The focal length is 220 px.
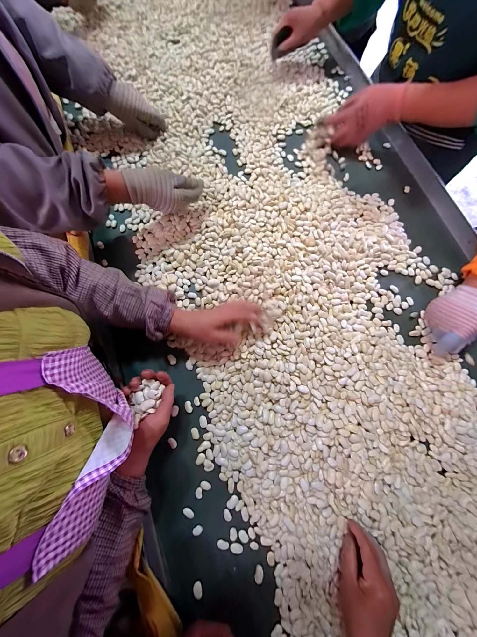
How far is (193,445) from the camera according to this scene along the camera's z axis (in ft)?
1.299

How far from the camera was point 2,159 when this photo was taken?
28.5cm

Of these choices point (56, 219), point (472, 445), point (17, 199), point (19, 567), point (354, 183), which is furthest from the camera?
point (354, 183)

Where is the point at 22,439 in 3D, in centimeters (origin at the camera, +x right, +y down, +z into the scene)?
(-17.4, 9.8, 17.6)

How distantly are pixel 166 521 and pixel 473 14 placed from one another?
1017 mm

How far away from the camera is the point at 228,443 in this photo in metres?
0.397

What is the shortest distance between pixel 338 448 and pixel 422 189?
0.635m

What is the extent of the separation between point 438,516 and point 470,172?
224.9 centimetres

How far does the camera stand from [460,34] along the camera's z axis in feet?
1.319

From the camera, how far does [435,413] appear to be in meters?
0.410

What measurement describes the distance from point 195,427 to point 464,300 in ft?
1.787

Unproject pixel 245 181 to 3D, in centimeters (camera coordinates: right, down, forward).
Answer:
(1.7, -33.8, 53.9)

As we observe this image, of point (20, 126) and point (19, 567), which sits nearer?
point (19, 567)

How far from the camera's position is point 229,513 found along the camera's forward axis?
0.375 metres

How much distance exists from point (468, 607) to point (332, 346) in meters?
0.426

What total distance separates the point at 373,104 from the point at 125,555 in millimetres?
920

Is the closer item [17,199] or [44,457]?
[44,457]

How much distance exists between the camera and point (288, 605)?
34.4cm

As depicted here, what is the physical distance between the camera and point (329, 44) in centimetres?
64.8

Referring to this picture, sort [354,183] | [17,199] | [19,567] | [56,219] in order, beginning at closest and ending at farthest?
[19,567] → [17,199] → [56,219] → [354,183]

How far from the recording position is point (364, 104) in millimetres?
486

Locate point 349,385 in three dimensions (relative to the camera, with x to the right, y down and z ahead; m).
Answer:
(0.204, 0.124, 0.399)

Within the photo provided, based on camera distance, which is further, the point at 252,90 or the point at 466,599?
the point at 252,90
